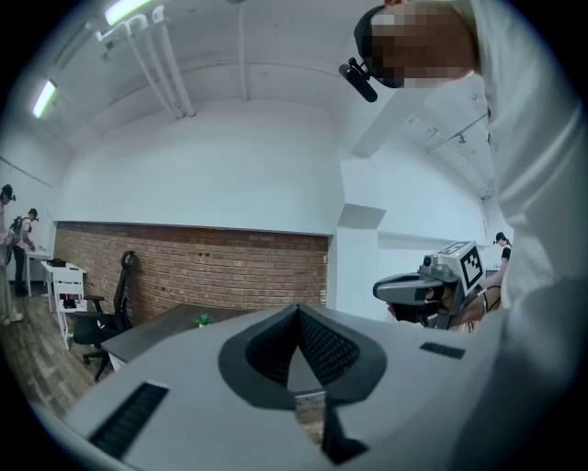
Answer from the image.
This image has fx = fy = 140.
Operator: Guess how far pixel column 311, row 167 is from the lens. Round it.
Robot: The distance from the camera to pixel column 311, row 167 is 48 inches.
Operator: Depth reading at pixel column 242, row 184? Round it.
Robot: From the viewpoint of this photo, pixel column 242, row 184 is 43 inches away.
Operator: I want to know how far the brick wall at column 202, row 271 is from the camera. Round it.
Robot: The brick wall at column 202, row 271 is at a depth of 41 inches.
